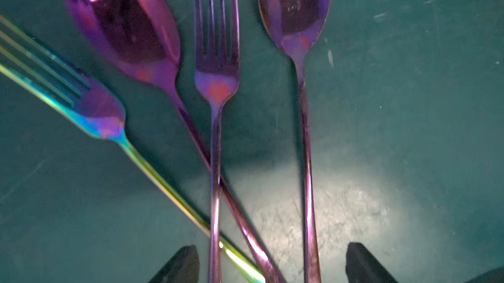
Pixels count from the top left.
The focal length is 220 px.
In photo terms, if a rope tied to the fork @ (61, 85) is pulled leftwards, does the fork @ (61, 85) move away from the centre or toward the centre?
[A] away from the centre [B] toward the centre
[A]
If only the fork @ (61, 85) can be moved, which way, right or left, should it go in the camera image to line up with the gripper?
[A] left [B] right
[B]
